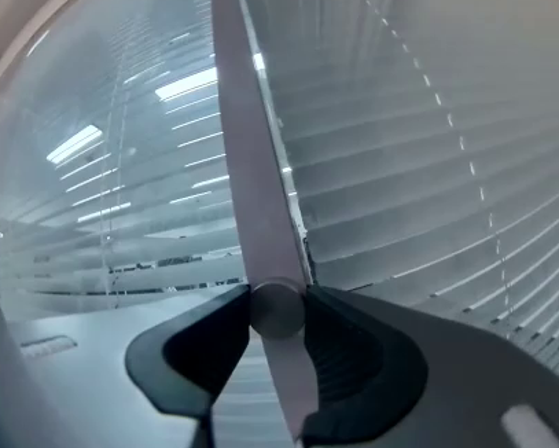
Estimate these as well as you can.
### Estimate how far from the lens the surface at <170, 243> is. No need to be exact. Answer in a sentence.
The surface at <170, 243> sits about 0.17 m away.

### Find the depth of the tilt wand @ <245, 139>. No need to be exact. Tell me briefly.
About 0.13 m.

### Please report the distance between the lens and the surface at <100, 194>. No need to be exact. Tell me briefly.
0.19 m, roughly.

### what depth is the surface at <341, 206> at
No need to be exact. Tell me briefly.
About 0.15 m from the camera.

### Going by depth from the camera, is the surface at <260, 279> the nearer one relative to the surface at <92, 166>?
Yes.

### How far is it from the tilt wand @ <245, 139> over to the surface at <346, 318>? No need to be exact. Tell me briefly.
Close to 0.12 m.

